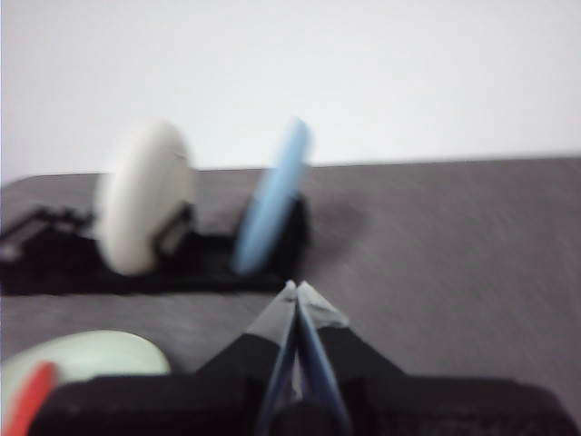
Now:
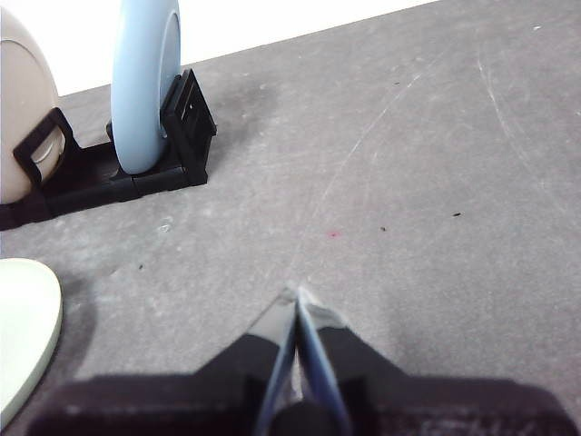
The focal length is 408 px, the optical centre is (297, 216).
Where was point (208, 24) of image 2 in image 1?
[319, 141]
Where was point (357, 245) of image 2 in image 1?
hidden
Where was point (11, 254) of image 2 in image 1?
[124, 320]
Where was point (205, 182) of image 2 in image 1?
hidden
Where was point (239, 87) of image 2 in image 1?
[336, 204]
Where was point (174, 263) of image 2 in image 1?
hidden
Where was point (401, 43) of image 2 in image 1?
[493, 196]
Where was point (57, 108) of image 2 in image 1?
[189, 202]
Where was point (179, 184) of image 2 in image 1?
[271, 292]
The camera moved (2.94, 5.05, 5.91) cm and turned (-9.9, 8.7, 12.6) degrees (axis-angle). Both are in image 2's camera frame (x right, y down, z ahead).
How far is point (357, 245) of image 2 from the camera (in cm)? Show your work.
Match in image 1: hidden, so can't triangulate
Estimated depth ~ 29.7 cm
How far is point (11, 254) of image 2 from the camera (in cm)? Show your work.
Match in image 1: (124, 320)
Lens distortion: small
With the camera's turn undone = (124, 320) rotated by (9.9, -8.7, -12.6) degrees = (75, 296)
Parallax in x = 75 - 11 = 64 px
Pixels from centre = 75 - 297 = -222 px
Depth = (focal length * move right - pixels from centre * move ahead) / parallax = (408 * 2.94 - (-222) * 5.91) / 64 = (1199.52 - (-1312.02)) / 64 = 2511.54 / 64 = 39.2 cm
